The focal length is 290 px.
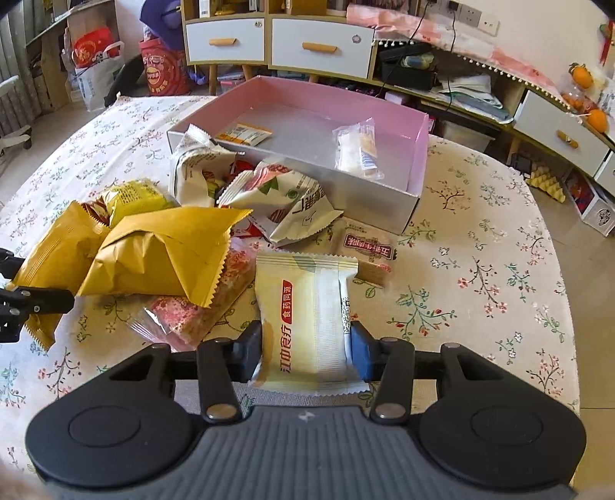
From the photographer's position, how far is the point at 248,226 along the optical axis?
0.732 ft

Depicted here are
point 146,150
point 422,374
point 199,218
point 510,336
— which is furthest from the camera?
point 146,150

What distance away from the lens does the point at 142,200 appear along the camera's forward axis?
0.706 ft

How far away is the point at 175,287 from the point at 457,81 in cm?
107.9

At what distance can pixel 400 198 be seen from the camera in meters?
0.212

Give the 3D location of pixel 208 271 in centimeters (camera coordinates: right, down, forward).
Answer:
(-5.0, 0.5, 14.2)

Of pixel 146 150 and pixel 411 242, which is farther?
pixel 146 150

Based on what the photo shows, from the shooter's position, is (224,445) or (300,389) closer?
(224,445)

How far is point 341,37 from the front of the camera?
29.31 inches

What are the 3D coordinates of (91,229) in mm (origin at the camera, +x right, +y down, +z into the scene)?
(-164, -25, 174)

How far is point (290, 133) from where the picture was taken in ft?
1.090

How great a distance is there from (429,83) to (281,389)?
1.032 metres

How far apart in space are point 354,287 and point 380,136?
23.6 cm

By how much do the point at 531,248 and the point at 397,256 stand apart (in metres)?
0.178

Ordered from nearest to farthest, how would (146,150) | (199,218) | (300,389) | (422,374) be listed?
1. (422,374)
2. (300,389)
3. (199,218)
4. (146,150)

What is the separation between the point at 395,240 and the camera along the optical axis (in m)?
0.239

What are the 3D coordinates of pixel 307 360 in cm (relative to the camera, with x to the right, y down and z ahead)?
(0.1, 4.5, 12.5)

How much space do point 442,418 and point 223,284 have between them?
0.490 ft

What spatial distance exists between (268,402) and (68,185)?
375 mm

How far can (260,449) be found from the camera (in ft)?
0.148

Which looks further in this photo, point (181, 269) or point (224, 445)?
point (181, 269)

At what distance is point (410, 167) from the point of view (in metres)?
0.306

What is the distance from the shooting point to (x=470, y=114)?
0.774 meters
